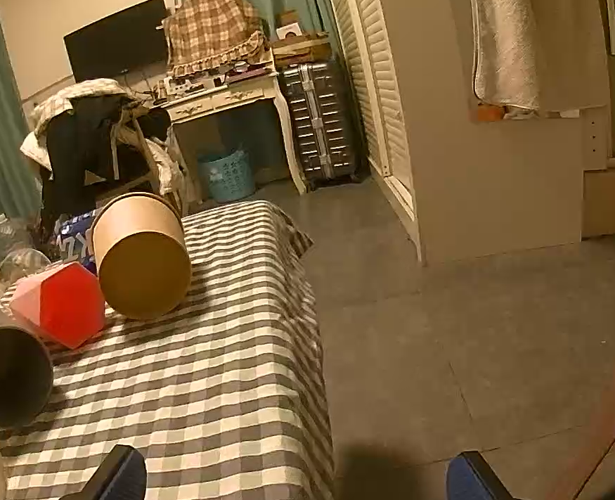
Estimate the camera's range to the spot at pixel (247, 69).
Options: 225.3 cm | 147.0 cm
225.3 cm
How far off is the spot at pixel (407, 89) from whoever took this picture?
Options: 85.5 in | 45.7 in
45.7 in
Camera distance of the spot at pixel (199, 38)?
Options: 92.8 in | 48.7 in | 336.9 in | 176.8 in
92.8 in
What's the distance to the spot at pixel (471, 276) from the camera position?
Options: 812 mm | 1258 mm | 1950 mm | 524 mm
1258 mm
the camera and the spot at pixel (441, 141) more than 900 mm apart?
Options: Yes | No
Yes
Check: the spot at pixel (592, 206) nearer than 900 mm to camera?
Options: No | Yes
No
